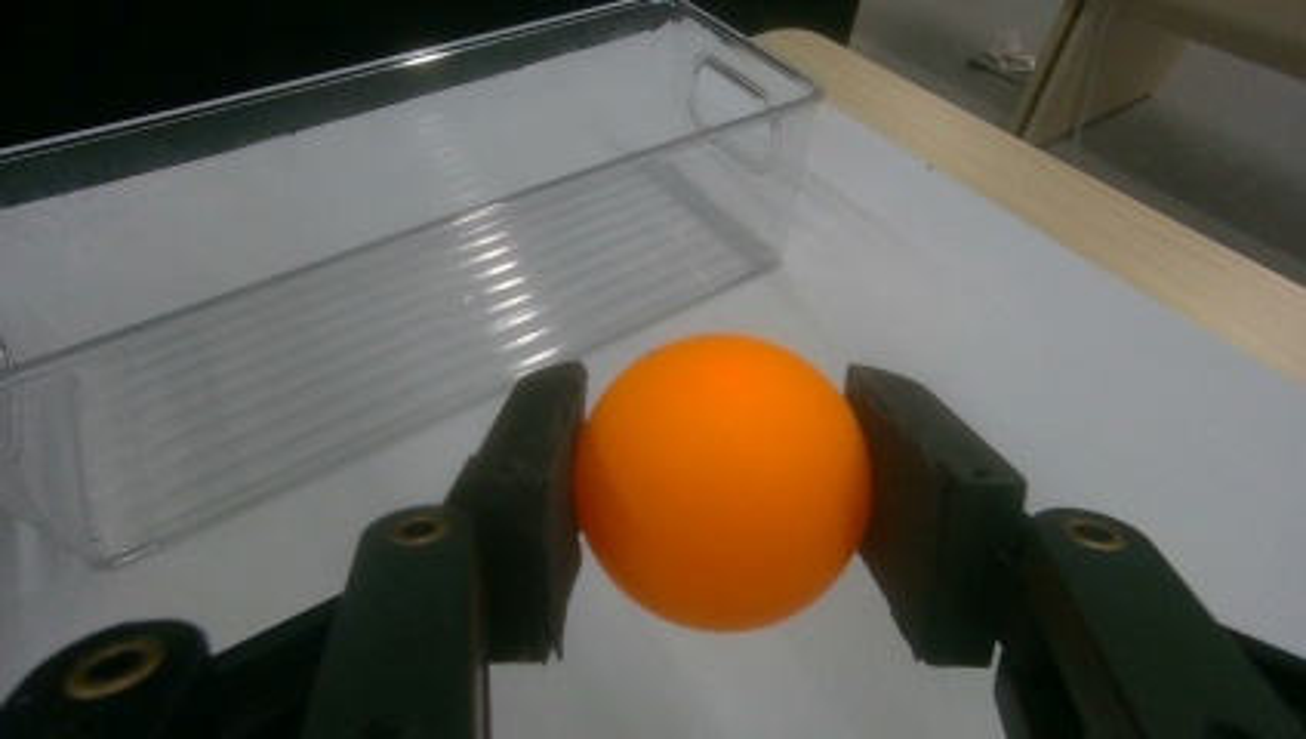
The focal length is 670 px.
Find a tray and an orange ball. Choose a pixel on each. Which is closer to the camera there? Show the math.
Tray: pixel (411, 167), depth ≈ 25.8 cm
Orange ball: pixel (722, 463), depth ≈ 6.7 cm
Compare the depths: 6.7 < 25.8
Closer to the camera: orange ball
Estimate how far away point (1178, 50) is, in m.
1.709
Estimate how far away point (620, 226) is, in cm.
21.1
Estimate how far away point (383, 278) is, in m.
0.176
